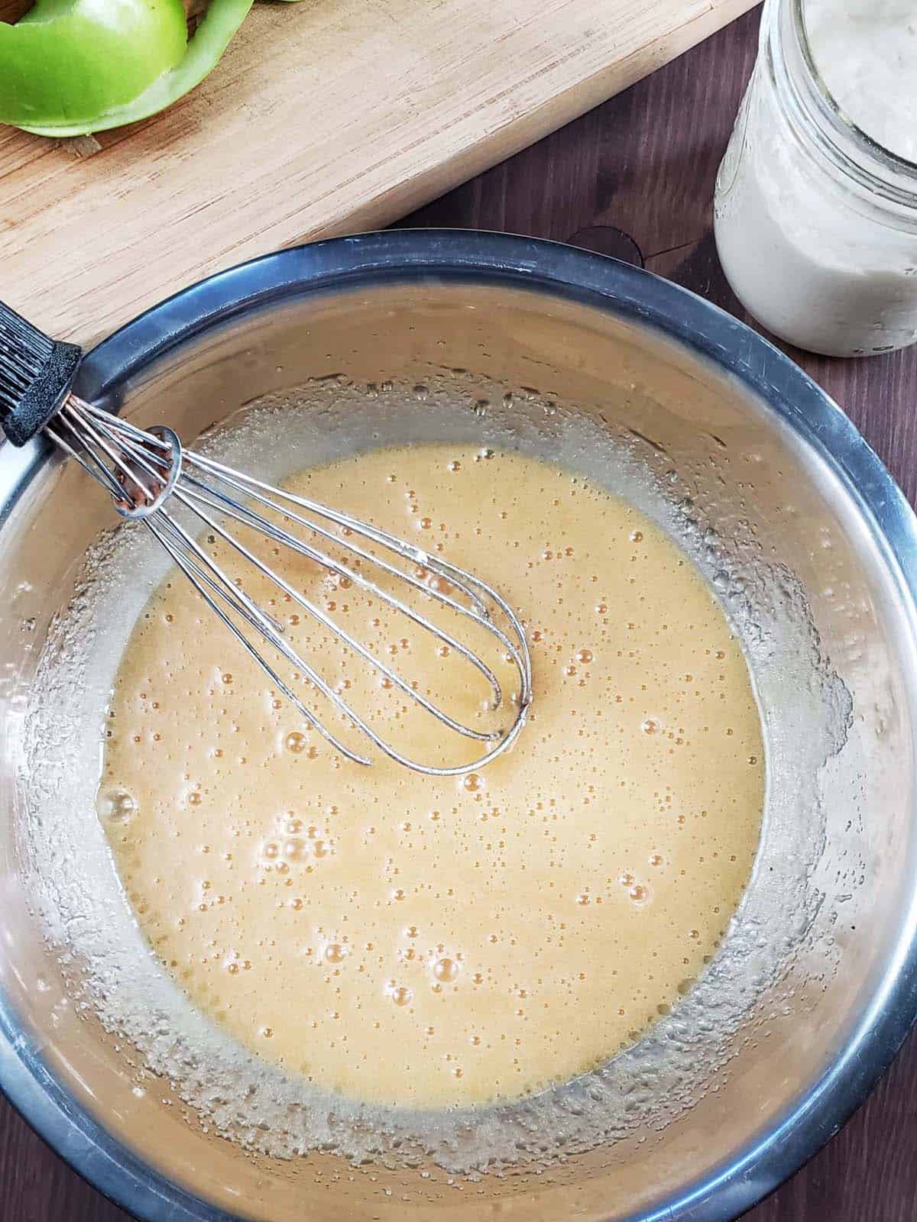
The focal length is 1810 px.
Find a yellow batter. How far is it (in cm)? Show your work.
Pixel: (461, 861)
Endpoints: (168, 964), (735, 641)
Apparent size = √((735 - 168)² + (964 - 641)²) = 653 px
True size ≈ 17.5 cm
Depth = focal length × true size / apparent size = 1810 × 17.5 / 653 = 48.5 cm
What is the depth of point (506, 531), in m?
0.490
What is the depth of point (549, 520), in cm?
49.0
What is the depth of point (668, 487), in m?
0.487
